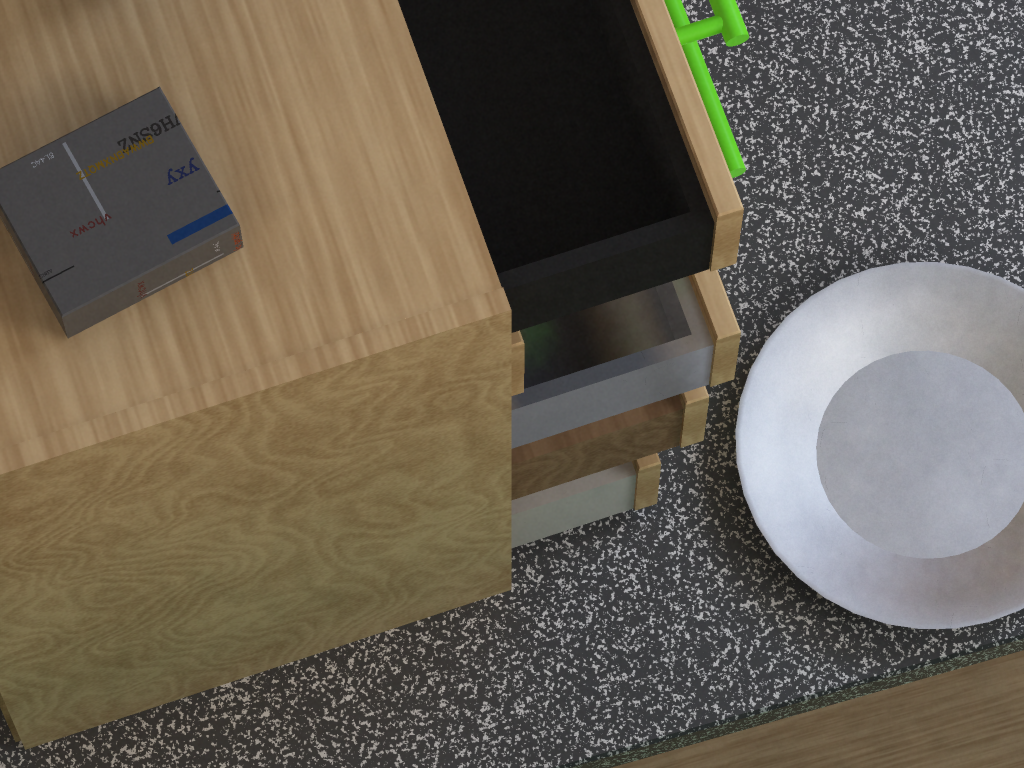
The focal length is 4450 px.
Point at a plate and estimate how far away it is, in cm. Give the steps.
Position in the image: (895, 444)
Endpoints: (879, 267), (879, 621)
Size in pixels = 621 − 267 = 354 px
Physical size ≈ 18.9 cm
Distance = focal length × physical size ÷ size in pixels = 4450 × 18.9 ÷ 354 = 237.6 cm
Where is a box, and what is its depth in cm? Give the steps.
Position in the image: (115, 212)
Endpoints: (24, 258), (204, 164)
Size in pixels = √((204 − 24)² + (258 − 164)²) = 203 px
Physical size ≈ 8.4 cm
Distance = focal length × physical size ÷ size in pixels = 4450 × 8.4 ÷ 203 = 184.1 cm
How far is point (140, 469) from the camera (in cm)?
189.3
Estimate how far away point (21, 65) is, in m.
1.897
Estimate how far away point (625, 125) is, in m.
1.975
